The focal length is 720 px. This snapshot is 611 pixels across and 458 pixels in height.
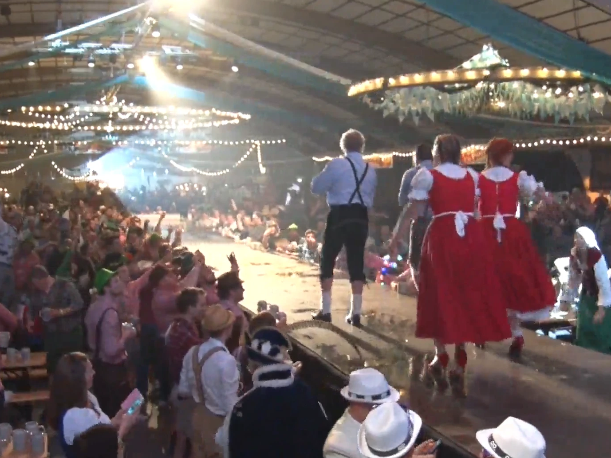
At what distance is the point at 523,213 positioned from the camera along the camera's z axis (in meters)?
10.5

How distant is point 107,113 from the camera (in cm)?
1891

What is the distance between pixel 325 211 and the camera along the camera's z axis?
2033 centimetres

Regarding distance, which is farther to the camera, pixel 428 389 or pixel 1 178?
pixel 1 178

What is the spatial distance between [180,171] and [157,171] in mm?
2532

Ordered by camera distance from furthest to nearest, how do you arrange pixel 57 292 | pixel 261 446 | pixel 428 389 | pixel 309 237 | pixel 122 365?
pixel 309 237, pixel 57 292, pixel 122 365, pixel 428 389, pixel 261 446

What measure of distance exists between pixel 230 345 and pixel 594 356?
84.9 inches

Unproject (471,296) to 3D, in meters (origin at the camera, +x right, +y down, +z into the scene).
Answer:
(0.79, 0.32, 3.50)

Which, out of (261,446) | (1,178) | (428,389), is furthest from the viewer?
(1,178)

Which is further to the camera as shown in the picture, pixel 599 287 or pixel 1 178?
pixel 1 178

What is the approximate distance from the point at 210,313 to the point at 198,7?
31.9 ft

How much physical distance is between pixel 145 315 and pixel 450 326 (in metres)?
2.72

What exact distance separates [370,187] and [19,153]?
2745 centimetres

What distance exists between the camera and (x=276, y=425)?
2719 mm

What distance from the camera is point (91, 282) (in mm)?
6615

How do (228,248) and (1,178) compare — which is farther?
(1,178)

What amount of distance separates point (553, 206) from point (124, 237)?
6768 millimetres

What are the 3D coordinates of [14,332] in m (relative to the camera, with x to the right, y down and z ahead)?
(-2.42, 0.86, 5.92)

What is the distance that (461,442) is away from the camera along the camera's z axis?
9.40 ft

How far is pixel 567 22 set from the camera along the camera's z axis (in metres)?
12.0

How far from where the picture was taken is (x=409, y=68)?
16733 mm

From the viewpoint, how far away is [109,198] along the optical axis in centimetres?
1824

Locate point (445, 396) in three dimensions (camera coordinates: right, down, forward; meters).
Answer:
(0.66, 0.79, 3.44)
